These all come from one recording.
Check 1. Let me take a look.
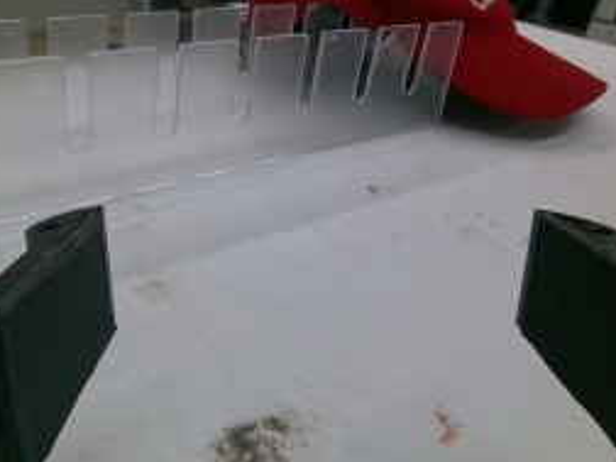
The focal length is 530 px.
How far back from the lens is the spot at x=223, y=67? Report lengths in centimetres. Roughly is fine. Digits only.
24
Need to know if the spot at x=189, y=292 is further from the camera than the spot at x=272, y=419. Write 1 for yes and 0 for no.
1
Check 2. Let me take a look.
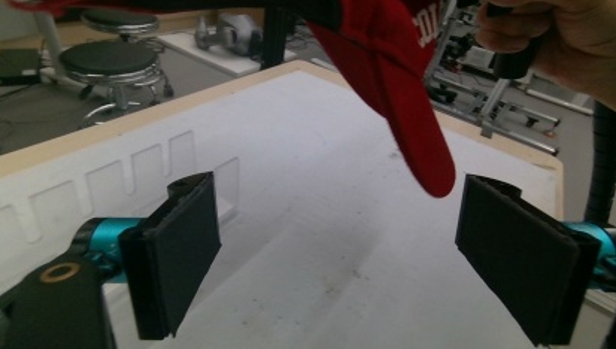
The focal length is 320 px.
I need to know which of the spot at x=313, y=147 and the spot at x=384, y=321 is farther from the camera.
spot at x=313, y=147
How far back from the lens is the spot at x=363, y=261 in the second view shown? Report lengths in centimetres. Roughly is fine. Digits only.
31
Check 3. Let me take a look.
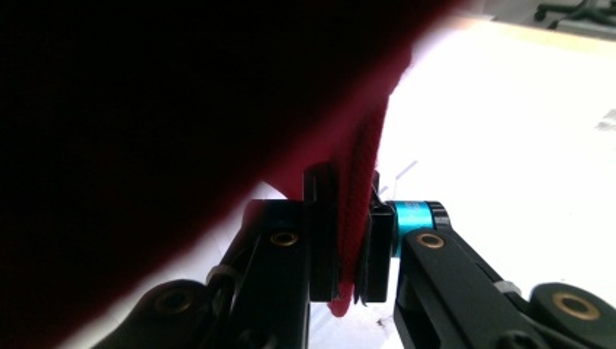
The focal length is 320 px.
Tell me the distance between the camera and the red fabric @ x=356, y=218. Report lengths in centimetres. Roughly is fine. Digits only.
8
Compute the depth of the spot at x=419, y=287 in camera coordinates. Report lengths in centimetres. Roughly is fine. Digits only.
6
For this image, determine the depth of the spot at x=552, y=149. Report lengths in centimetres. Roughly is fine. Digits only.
32
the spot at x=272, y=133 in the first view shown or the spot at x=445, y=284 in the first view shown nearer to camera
spot at x=445, y=284 in the first view shown
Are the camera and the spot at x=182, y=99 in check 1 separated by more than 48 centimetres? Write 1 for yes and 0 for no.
0
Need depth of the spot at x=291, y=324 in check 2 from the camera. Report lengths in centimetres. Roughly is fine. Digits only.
26
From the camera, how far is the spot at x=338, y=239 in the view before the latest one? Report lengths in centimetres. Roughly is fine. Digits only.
33
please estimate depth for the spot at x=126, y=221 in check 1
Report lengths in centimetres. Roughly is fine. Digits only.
23
